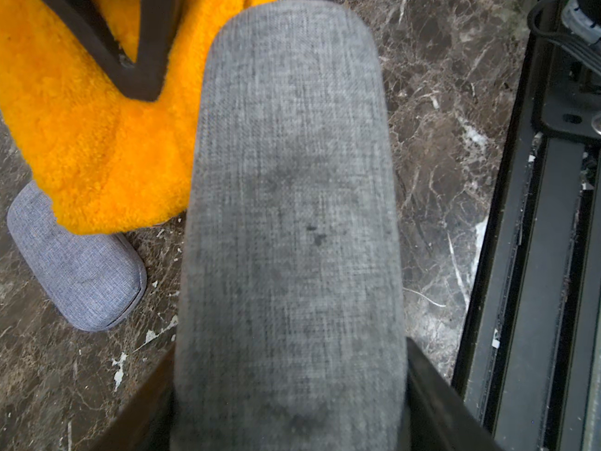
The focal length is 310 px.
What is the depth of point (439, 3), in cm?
27.4
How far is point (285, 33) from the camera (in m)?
0.096
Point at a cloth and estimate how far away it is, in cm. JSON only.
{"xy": [292, 361], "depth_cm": 7.1}
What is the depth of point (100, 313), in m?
0.227
